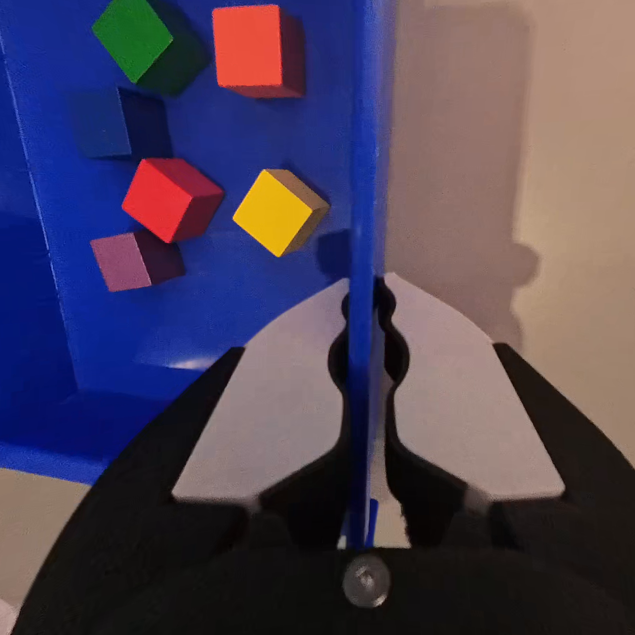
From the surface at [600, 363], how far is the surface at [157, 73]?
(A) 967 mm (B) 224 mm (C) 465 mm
B
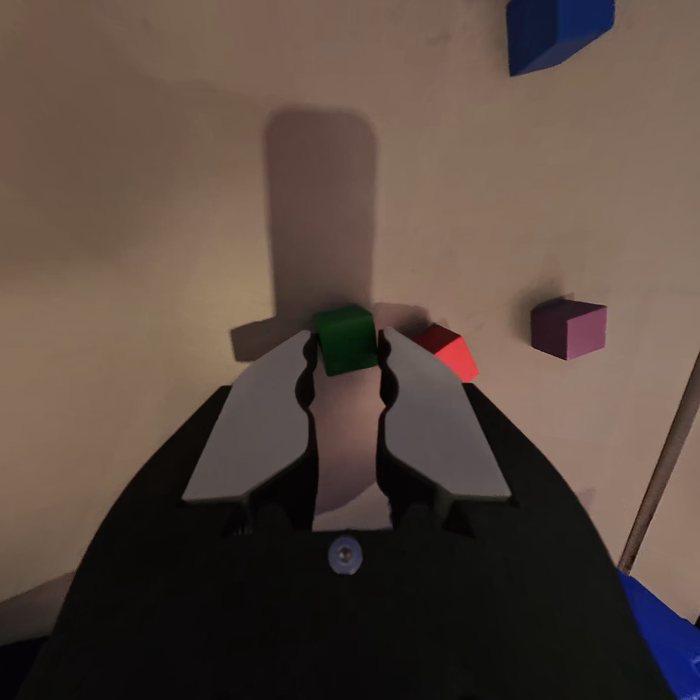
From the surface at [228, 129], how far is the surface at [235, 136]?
3 mm
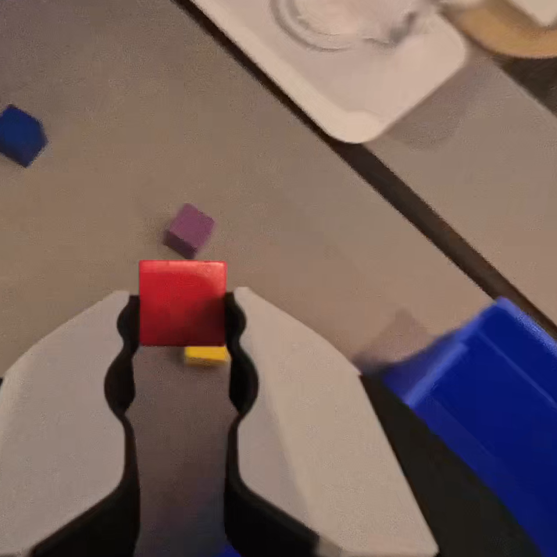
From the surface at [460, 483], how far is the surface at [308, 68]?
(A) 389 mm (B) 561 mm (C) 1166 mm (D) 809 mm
A
